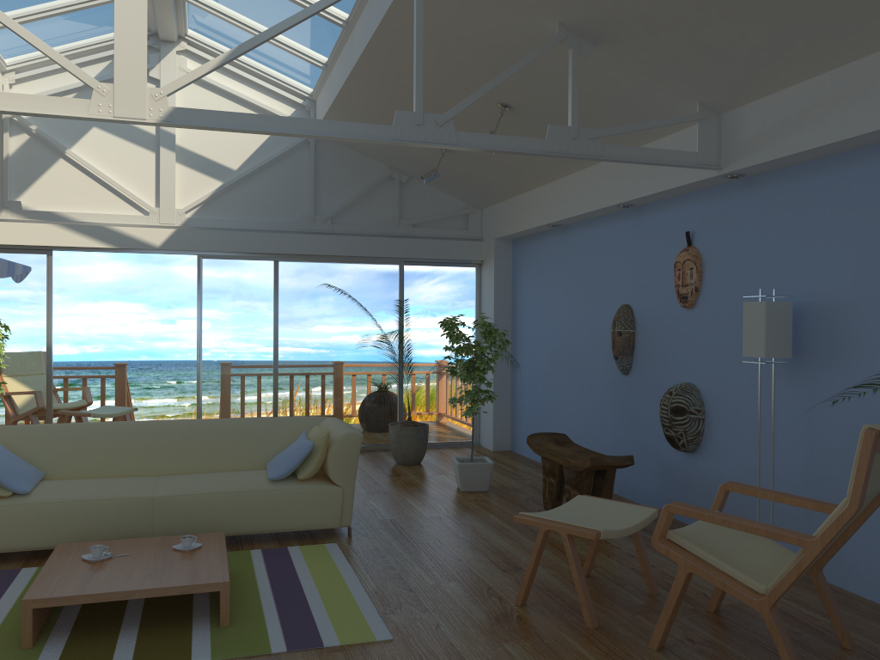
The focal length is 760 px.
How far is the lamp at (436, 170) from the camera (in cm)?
678.4
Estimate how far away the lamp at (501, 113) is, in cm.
545.3
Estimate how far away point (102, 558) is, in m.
3.559
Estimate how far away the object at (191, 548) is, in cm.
373.8
